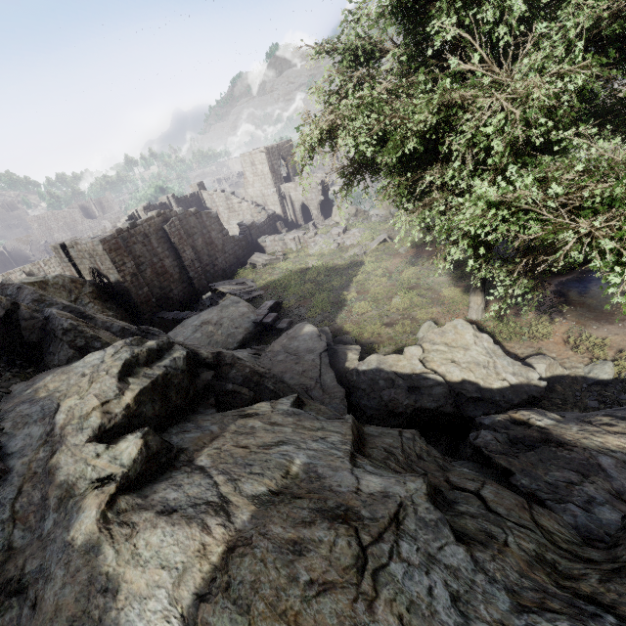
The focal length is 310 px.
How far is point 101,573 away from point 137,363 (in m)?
3.97

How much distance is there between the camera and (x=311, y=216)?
43.8 m

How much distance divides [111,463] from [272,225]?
34.6m

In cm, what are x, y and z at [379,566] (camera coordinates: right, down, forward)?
(50, 191, 236)

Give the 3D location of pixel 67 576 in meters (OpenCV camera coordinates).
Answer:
(-2.20, 2.36, 2.80)

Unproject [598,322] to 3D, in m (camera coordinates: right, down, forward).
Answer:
(10.08, 0.33, 11.07)

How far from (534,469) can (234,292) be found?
2087cm

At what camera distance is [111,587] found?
2.62 metres

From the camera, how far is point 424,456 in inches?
175

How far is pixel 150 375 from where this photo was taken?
18.8ft

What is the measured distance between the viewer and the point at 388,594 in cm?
223

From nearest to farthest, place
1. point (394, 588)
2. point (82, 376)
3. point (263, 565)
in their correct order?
point (394, 588) → point (263, 565) → point (82, 376)

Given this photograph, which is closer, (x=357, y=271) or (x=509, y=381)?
(x=509, y=381)

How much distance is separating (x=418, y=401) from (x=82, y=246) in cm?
2309

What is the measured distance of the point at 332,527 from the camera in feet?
8.59

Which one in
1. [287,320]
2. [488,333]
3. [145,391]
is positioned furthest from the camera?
[287,320]

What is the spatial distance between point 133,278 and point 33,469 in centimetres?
1980

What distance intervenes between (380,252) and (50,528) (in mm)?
22200

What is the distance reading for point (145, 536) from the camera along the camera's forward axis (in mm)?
2896

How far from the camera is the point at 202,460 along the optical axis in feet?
13.5

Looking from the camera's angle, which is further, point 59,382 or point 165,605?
point 59,382

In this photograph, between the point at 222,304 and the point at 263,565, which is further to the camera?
the point at 222,304

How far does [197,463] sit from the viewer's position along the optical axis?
408 cm
